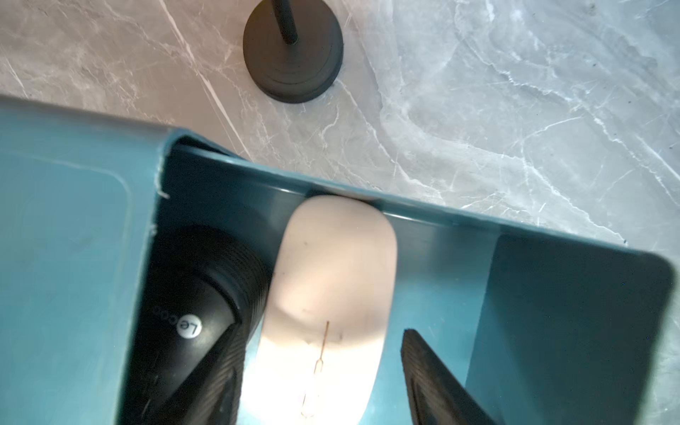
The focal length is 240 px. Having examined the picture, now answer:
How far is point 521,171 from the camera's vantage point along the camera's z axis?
0.906ft

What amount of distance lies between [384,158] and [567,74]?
231mm

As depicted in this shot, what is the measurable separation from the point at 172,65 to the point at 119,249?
315 mm

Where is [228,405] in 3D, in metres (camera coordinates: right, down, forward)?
(-0.032, 0.056, 0.072)

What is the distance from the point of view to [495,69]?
27.9cm

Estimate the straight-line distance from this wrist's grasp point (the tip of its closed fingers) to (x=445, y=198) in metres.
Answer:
0.23

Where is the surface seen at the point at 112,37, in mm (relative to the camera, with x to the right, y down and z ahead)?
(-271, -195, 292)

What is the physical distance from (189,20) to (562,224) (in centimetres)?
49.7

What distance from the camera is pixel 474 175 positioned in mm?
278

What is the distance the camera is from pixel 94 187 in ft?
0.22

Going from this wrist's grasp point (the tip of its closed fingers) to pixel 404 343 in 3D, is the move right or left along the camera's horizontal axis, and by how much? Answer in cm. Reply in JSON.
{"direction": "right", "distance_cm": 2.7}

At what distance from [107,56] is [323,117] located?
0.907 feet

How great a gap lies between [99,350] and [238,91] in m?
0.28

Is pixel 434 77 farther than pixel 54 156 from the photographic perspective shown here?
Yes

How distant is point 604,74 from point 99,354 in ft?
1.54

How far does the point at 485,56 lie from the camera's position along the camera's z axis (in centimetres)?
28.0

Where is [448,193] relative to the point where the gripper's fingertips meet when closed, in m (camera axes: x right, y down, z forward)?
(0.135, -0.066, 0.183)

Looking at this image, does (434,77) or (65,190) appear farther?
(434,77)

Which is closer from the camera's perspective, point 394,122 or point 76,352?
point 76,352

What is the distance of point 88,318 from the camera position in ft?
0.22

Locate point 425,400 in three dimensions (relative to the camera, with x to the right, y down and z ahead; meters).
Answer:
(0.029, 0.057, 0.075)

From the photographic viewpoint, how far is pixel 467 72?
0.28 meters

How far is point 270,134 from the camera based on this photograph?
28.6 centimetres

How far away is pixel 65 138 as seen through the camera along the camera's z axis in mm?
64

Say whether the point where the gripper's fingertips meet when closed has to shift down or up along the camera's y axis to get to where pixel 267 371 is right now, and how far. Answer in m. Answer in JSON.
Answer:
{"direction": "down", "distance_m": 0.018}
